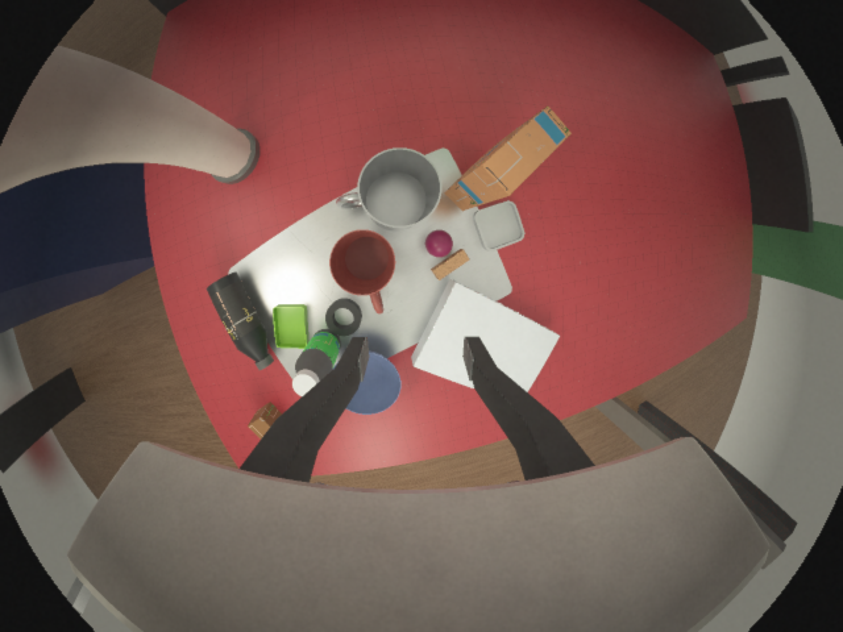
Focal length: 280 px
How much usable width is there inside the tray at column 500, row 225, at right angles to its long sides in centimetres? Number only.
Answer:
5.8
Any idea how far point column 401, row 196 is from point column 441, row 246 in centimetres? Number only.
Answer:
9.8
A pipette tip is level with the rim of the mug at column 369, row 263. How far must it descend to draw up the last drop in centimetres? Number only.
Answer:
8.3
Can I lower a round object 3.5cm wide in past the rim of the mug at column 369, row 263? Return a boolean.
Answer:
True
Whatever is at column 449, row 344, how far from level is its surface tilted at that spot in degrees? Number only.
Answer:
0
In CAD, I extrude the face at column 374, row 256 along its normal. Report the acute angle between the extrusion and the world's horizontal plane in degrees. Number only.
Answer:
90
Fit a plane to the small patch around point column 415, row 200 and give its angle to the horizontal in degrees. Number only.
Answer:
0
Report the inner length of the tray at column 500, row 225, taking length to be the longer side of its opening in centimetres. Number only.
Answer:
6.5
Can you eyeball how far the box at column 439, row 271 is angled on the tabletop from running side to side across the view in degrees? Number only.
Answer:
34
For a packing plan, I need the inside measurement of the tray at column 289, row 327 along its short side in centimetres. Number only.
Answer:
4.9
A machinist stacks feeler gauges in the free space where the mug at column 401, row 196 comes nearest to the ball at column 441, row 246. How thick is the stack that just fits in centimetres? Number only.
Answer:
2.2
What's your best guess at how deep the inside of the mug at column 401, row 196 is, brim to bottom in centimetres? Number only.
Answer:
10.4
